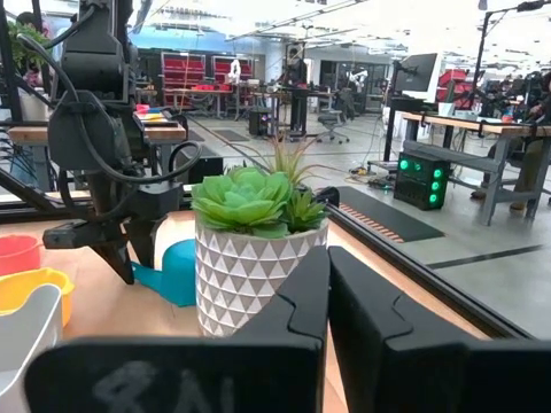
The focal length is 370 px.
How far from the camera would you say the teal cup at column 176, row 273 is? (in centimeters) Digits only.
43.4
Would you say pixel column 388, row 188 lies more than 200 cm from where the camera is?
Yes
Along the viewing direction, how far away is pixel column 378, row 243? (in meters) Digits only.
0.584
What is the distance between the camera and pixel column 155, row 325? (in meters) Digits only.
0.396
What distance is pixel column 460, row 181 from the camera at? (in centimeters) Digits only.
414.9
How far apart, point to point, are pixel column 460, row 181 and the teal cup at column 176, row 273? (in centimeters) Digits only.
435.0
